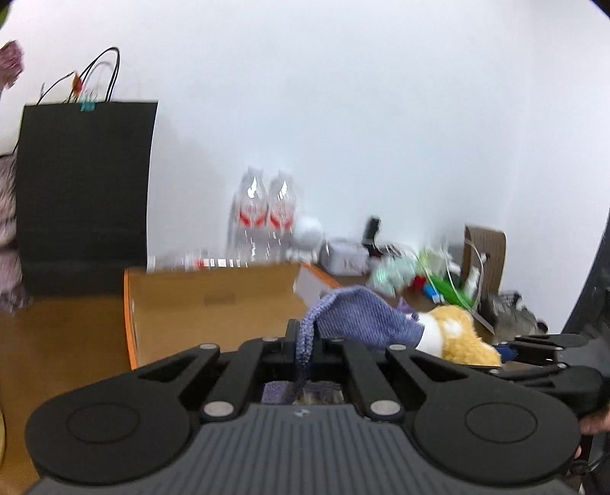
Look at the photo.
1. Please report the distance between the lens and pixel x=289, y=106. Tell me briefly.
Around 55.0 cm.
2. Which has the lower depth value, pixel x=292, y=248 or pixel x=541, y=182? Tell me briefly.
That would be pixel x=292, y=248.
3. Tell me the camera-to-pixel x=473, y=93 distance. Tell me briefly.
Roughly 77.4 cm from the viewpoint.
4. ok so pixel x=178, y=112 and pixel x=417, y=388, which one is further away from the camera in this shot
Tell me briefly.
Pixel x=178, y=112 is more distant.
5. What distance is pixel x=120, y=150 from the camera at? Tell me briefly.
34.6 cm from the camera.
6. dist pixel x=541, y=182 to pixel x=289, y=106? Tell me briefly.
Looks like 115.4 cm.
